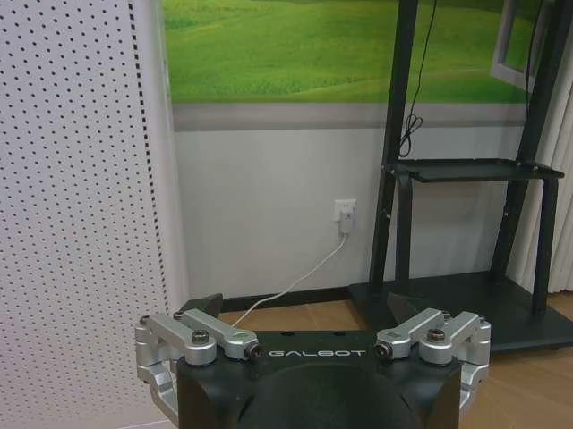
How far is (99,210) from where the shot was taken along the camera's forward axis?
618mm

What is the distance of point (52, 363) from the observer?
2.291 feet

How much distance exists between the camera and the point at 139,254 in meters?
0.662

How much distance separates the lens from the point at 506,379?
3.521ft

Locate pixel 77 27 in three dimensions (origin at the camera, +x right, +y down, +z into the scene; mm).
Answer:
(-314, -286, 520)

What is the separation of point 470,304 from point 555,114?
0.733 m

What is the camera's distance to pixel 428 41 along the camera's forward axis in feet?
3.833

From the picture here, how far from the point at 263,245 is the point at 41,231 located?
785 mm

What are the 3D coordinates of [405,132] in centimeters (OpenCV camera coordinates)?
(41.8, -30.9, 126.3)

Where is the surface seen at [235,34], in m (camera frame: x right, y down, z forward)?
(-0.159, -0.550, 1.046)

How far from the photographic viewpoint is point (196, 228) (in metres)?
1.236

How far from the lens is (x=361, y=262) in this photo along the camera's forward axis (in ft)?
4.686

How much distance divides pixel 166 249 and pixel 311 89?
737 mm

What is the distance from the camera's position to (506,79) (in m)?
1.272

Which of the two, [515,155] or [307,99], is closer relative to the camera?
[307,99]

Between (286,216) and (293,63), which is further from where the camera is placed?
(286,216)

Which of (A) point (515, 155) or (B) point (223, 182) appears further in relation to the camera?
(A) point (515, 155)

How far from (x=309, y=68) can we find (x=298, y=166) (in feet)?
1.049

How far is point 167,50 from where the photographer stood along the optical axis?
1010 millimetres

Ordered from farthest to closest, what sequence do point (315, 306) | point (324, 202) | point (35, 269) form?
point (315, 306) → point (324, 202) → point (35, 269)

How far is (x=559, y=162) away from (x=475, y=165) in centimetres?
36.6

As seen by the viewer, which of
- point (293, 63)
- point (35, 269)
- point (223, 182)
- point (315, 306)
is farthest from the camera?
point (315, 306)

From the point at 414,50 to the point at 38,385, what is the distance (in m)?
1.371
